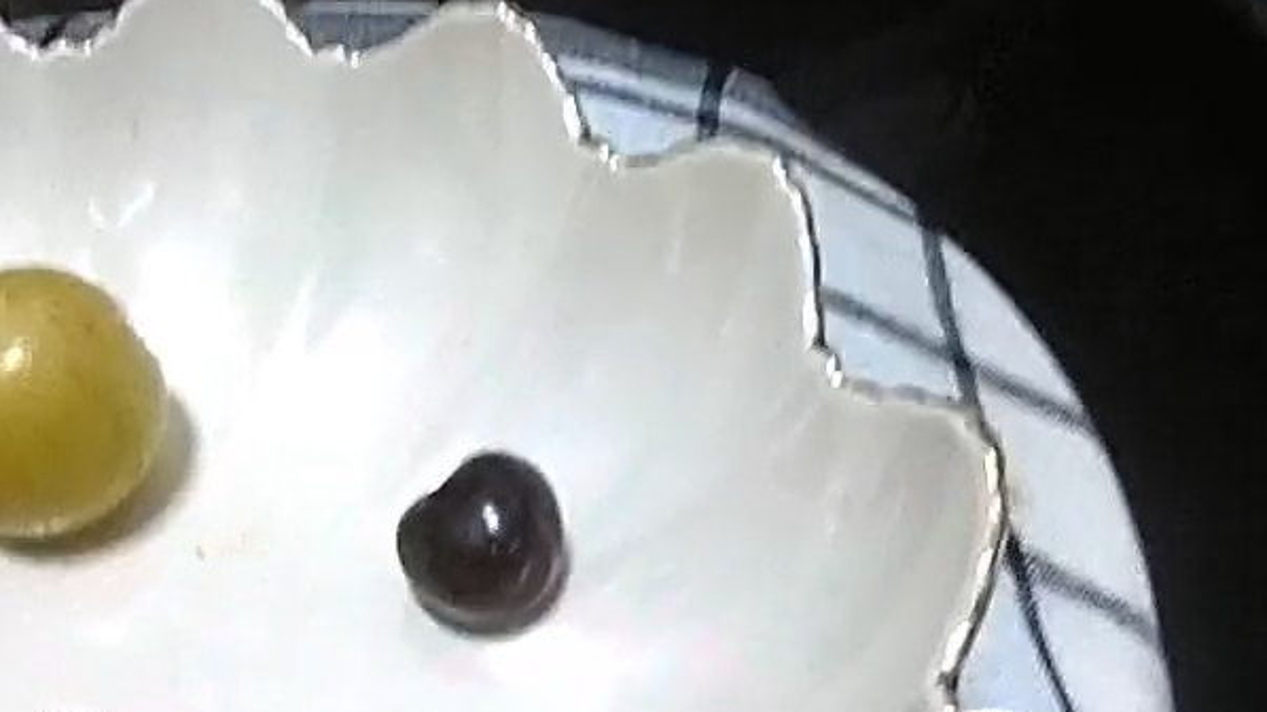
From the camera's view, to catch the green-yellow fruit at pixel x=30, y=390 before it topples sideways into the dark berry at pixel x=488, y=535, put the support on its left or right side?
Right.
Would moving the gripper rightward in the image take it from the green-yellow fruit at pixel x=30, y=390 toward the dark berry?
Yes.
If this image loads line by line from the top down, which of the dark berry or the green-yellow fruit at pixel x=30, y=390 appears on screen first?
The green-yellow fruit.
